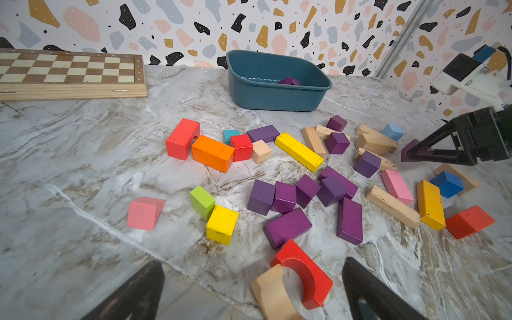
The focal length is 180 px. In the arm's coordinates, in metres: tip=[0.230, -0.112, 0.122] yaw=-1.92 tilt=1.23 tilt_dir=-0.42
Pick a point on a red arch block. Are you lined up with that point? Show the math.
Red arch block: at (292, 258)
Where the gripper would land if lowered straight down: (231, 303)
Offset right in the image ~ 0.058 m
Offset up in the image ~ 0.034 m
Image right, in the arm's axes = (cos(yaw), sin(yaw)) = (cos(-1.92), sin(-1.92)) = (-0.342, -0.940)
Image up, in the arm's axes = (-sin(yaw), cos(yaw)) = (0.940, -0.342)
Move = offset right * image right + offset up * image up = 0.058 * (-0.342, -0.940) + 0.034 * (0.940, -0.342) = (0.012, -0.066) m
Goal = tip + move = (0.230, -0.112) + (0.012, -0.066) = (0.242, -0.178) m
Distance to move = sqrt(0.012**2 + (-0.066)**2) = 0.067 m
Lined up (within 0.02 m)? 0.067 >= 0.02, so no
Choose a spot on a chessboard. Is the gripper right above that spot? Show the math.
Chessboard: at (40, 75)
Where the gripper would land if lowered straight down: (231, 303)
Offset right in the image ~ -0.332 m
Offset up in the image ~ 0.269 m
Image right, in the arm's axes = (cos(yaw), sin(yaw)) = (cos(-1.92), sin(-1.92)) = (-0.342, -0.940)
Image up, in the arm's axes = (-sin(yaw), cos(yaw)) = (0.940, -0.342)
Move = offset right * image right + offset up * image up = -0.332 * (-0.342, -0.940) + 0.269 * (0.940, -0.342) = (0.366, 0.220) m
Goal = tip + move = (0.230, -0.112) + (0.366, 0.220) = (0.596, 0.108) m
Distance to move = sqrt(0.366**2 + 0.220**2) = 0.427 m
Lined up (within 0.02 m)? 0.427 >= 0.02, so no
